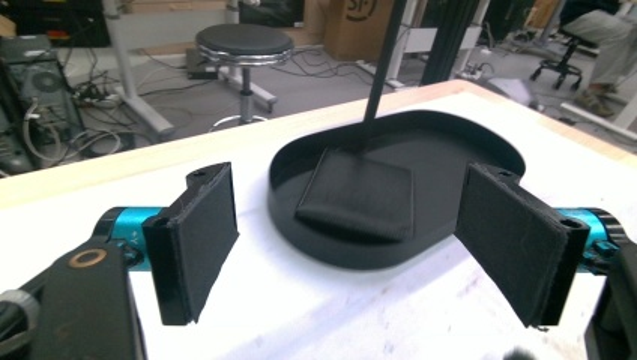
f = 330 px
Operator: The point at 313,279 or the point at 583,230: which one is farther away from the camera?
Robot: The point at 313,279, I'd say.
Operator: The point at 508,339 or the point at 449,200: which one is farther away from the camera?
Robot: The point at 449,200, I'd say.
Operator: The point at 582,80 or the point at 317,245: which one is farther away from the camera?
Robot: The point at 582,80, I'd say.
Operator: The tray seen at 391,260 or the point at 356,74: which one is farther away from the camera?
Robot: The point at 356,74, I'd say.
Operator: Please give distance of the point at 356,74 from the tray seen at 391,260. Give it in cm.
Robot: My estimate is 235.9 centimetres.
